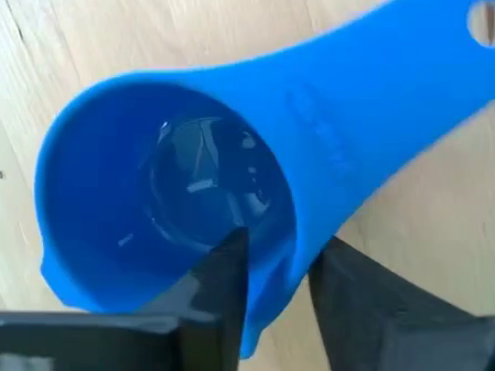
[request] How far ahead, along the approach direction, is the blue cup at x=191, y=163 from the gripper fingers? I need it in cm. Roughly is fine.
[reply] Approx. 3 centimetres.
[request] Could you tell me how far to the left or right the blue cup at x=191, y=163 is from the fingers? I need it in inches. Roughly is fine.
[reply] That's 1 inch to the left.
